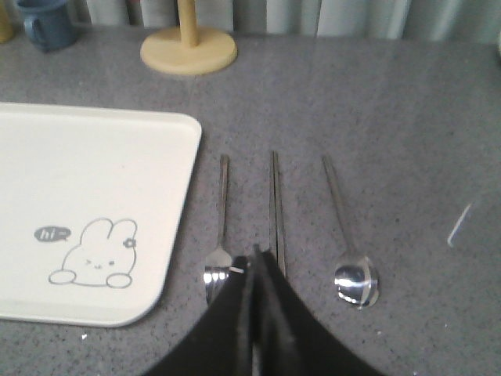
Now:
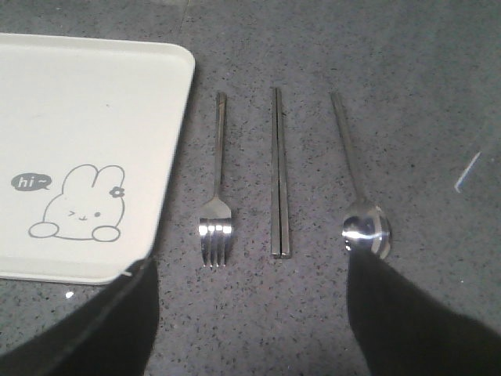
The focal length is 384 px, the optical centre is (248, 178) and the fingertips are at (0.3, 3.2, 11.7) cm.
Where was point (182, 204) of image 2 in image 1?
[189, 254]
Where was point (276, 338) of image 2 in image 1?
out of view
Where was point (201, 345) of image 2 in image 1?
out of view
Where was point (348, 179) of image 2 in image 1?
[339, 232]
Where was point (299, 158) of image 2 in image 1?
[294, 213]
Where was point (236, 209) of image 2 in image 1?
[237, 258]
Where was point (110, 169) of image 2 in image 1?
[124, 223]
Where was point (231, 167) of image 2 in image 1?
[233, 221]
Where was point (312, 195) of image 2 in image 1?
[307, 246]
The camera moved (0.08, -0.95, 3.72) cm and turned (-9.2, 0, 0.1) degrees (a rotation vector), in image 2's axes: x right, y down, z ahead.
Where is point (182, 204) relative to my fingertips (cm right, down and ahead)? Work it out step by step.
Match in image 1: (189, 254)
Lens distortion: small
Without the rotation = (189, 254) rotated by (9.2, 0, -0.1) degrees = (190, 191)
Parallax in y = 191 − 204 = -13 px
Pixels from centre = 191 − 178 = 13 px
Depth = (focal length × move down − pixels from centre × move ahead) / parallax = (384 × (-0.95) − 13 × 3.72) / (-13) = (-364.8 − 48.36) / (-13) = -413.16 / (-13) = 31.8 cm
Right of the camera = (x − centre x) × depth / focal length = (182 − 248) × 31.8 / 384 = -5.5 cm
Down from the camera = (y − centre y) × depth / focal length = (204 − 178) × 31.8 / 384 = 2.2 cm
From the fingertips = (right, down, depth) − fingertips = (-5.5, 2.2, 31.8) − (0.3, 3.2, 11.7) = (-5.8, -1.0, 20.1) cm
Between the fingers? no
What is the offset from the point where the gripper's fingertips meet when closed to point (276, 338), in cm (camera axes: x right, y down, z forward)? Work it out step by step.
Match in image 1: out of view, so can't triangulate
Depth ≈ 25.0 cm
Right of the camera = (x − centre x) × depth / focal length = (276 − 248) × 25.0 / 384 = 1.8 cm
Down from the camera = (y − centre y) × depth / focal length = (338 − 178) × 25.0 / 384 = 10.4 cm
From the fingertips = (right, down, depth) − fingertips = (1.8, 10.4, 25.0) − (0.3, 3.2, 11.7) = (1.5, 7.2, 13.3) cm
Between the fingers? no
